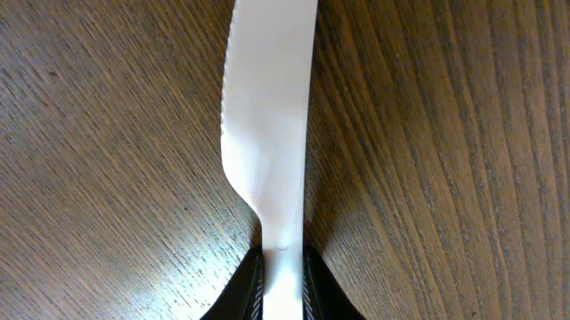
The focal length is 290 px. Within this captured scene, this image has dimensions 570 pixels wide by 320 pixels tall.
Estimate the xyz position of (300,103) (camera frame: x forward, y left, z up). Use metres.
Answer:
(0.075, -0.004, 0.015)

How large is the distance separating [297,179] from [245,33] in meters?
0.041

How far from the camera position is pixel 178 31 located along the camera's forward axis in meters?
0.068

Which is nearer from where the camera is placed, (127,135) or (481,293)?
(127,135)

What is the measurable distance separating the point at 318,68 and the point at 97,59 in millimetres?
55

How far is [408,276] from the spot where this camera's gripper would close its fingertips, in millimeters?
45

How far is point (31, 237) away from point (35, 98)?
49 mm

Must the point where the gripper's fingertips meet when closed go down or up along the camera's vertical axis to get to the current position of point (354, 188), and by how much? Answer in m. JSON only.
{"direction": "up", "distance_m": 0.025}

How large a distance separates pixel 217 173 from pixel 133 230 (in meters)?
0.036

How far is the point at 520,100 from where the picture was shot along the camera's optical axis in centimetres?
7.5

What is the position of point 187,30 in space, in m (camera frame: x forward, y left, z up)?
(0.068, 0.023, 0.031)

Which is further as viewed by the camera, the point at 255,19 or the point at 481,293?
the point at 481,293

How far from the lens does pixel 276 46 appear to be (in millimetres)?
69

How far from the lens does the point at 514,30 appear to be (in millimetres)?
68

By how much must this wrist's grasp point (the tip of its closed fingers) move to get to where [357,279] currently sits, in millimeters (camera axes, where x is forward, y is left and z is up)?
(6, -26, -8)

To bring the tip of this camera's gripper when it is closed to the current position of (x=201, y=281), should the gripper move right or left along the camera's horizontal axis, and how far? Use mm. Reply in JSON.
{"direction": "left", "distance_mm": 29}

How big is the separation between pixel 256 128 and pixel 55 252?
82 mm

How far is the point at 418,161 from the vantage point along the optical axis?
8.2 cm

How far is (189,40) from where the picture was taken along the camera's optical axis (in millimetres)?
69

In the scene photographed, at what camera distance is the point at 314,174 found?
0.084 meters

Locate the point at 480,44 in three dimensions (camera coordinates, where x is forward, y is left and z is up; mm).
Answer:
(69, -47, 28)

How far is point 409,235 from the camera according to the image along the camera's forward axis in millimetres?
93

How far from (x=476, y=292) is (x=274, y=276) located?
0.243 ft

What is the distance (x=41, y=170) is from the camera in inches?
3.29
